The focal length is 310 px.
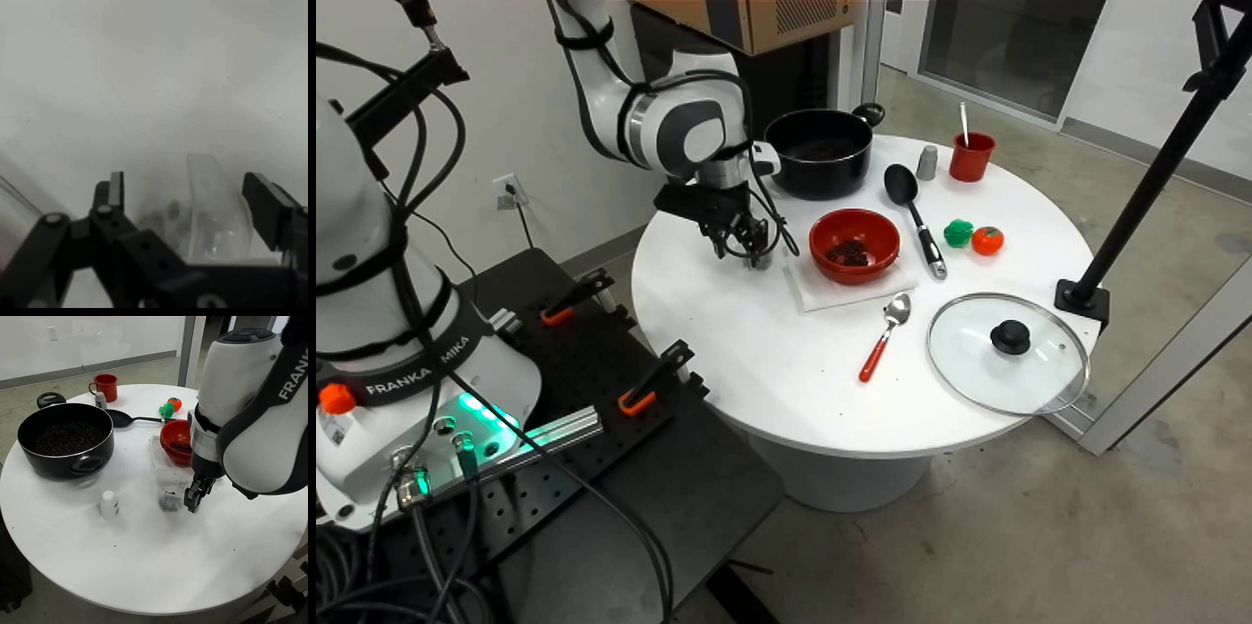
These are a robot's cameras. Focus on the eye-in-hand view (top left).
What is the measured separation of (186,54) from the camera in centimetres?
19.9

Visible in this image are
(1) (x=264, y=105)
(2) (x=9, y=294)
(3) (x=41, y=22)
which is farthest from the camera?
(1) (x=264, y=105)

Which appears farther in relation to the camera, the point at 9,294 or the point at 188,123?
the point at 188,123

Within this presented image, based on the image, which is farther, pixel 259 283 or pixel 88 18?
pixel 88 18

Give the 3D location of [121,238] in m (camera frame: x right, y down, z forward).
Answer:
(-0.010, 0.026, 0.098)

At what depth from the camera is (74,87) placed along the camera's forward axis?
0.201 m

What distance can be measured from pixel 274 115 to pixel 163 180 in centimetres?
8.5

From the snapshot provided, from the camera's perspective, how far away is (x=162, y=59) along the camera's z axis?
0.199 m

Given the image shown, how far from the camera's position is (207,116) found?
21.2 centimetres

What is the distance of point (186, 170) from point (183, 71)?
0.222ft

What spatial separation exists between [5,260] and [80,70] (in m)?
0.147

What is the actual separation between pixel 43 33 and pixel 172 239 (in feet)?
0.557

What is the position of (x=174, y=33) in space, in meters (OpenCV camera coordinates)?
(0.012, -0.074, 0.194)

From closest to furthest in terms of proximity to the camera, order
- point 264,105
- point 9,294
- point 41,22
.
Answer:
point 9,294, point 41,22, point 264,105

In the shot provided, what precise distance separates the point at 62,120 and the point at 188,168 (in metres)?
0.093

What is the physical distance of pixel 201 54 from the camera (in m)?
0.199

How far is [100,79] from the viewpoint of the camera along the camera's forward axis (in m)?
0.201

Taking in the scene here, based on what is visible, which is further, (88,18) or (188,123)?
(188,123)

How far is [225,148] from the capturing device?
0.220 metres

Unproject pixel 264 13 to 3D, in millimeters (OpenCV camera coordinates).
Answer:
(65, -84, 193)

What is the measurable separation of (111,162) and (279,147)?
0.115 meters

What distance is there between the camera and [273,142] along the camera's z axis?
0.220 meters

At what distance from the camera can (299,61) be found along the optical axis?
0.204 meters
